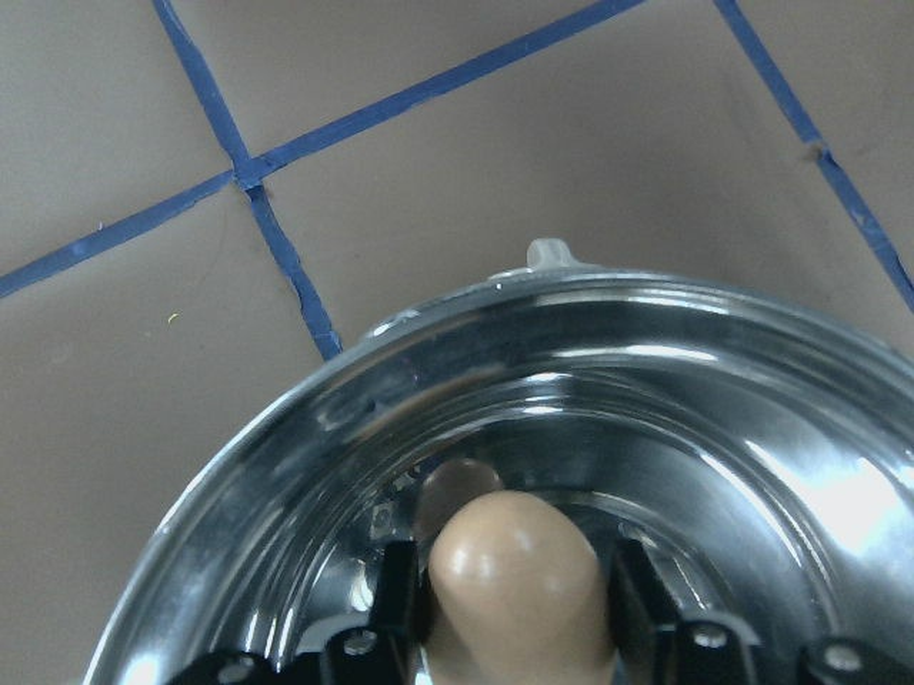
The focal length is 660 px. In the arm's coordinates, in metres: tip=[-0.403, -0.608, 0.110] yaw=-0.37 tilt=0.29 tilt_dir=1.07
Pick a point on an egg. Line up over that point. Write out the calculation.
Egg: pixel (519, 584)
Where the gripper would land: (512, 581)
Gap right in the image ≈ -0.001 m
Gap up in the image ≈ 0.004 m
Image right, in the arm's axes = (cos(yaw), sin(yaw)) = (cos(-0.37), sin(-0.37)) = (0.932, -0.362)
Image up, in the arm's axes = (-sin(yaw), cos(yaw)) = (0.362, 0.932)
Move = gap right × image right + gap up × image up = -0.001 × (0.932, -0.362) + 0.004 × (0.362, 0.932) = (0.001, 0.004) m
New position = tip + move = (-0.403, -0.608) + (0.001, 0.004) = (-0.402, -0.604) m
Length of the move = √(0.001² + 0.004²) = 0.004 m
Lined up already (within 0.02 m)? 0.004 < 0.02, so yes
